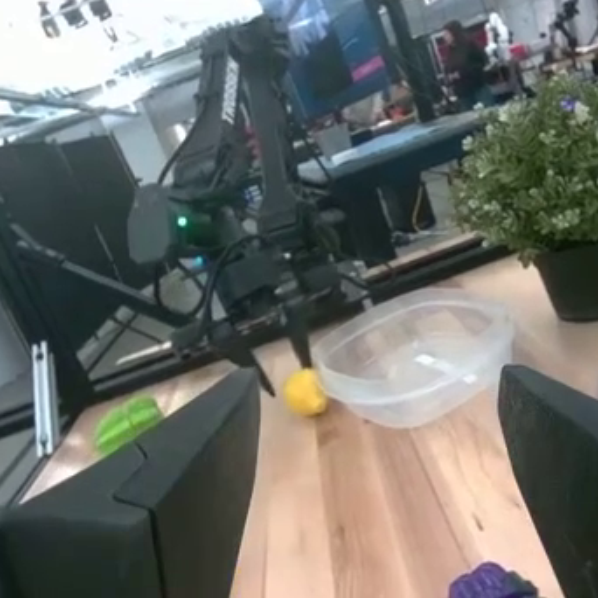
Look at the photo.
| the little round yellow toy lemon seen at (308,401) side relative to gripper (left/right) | Left. |
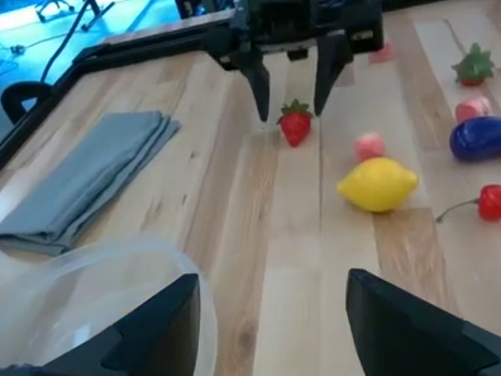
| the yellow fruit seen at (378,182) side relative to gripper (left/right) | Right. |
